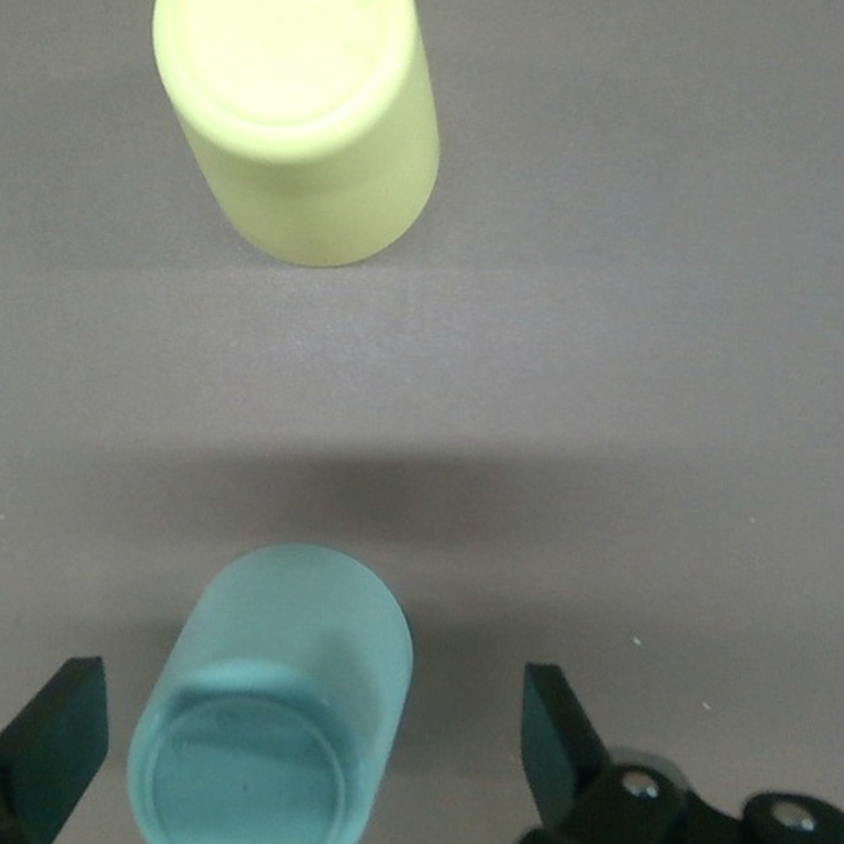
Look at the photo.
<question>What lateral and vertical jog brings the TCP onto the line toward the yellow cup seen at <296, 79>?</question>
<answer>Left 4 mm; up 133 mm</answer>
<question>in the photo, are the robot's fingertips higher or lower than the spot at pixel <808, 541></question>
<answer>Lower</answer>
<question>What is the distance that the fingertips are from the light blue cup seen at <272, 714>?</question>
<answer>17 mm</answer>
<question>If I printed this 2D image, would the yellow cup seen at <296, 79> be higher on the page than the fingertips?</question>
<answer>Yes</answer>
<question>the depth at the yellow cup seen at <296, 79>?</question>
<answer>150 mm</answer>
